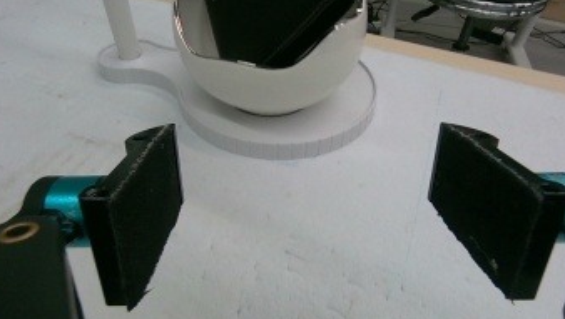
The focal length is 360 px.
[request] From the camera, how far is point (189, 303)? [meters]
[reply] 0.183 m
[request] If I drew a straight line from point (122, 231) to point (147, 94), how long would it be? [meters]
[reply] 0.262 m
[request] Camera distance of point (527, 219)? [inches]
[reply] 3.0 in
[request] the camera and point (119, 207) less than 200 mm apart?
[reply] yes
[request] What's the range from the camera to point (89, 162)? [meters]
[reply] 0.251 m
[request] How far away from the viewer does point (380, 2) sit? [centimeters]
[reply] 204.0 cm
